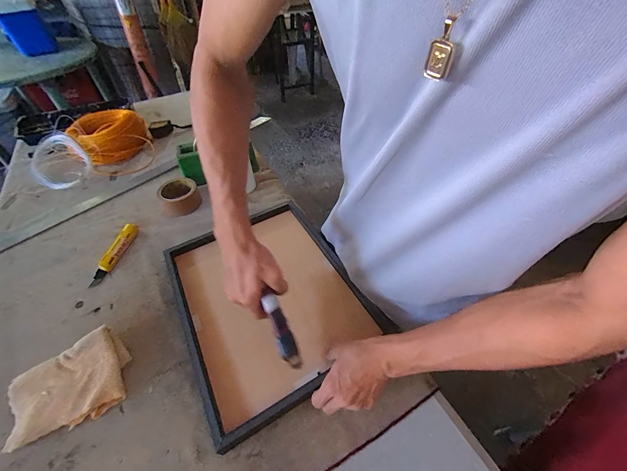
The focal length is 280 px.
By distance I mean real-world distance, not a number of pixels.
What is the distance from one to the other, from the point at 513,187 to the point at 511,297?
154 mm

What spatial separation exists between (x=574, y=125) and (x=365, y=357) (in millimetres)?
315

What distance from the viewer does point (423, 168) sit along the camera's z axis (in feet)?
0.69

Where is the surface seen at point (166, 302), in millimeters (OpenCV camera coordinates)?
(-290, 132, 544)

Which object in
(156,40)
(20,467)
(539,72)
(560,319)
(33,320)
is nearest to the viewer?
(539,72)

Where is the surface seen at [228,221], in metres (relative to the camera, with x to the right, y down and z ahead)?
(-0.106, -0.017, 0.345)

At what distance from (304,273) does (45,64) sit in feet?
7.78

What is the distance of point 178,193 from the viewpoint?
69.6cm

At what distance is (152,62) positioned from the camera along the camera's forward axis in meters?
2.07

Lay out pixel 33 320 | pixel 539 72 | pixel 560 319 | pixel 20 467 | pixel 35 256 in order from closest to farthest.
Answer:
1. pixel 539 72
2. pixel 560 319
3. pixel 20 467
4. pixel 33 320
5. pixel 35 256

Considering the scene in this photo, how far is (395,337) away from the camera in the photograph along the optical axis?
1.127 ft

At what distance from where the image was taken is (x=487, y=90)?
0.483 feet

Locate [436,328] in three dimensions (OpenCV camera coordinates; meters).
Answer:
(0.140, 0.105, 0.314)

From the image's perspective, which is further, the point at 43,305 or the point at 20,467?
the point at 43,305

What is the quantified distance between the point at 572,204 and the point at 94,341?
628 mm

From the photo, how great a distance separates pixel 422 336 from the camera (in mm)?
320

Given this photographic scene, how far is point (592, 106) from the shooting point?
12.0 cm

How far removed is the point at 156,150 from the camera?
927 millimetres

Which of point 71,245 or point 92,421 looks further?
point 71,245

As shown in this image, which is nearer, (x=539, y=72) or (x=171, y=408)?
(x=539, y=72)

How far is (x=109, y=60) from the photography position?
2.06 m

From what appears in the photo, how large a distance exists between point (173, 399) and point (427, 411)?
38.6 centimetres

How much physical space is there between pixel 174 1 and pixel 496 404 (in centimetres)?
306.4
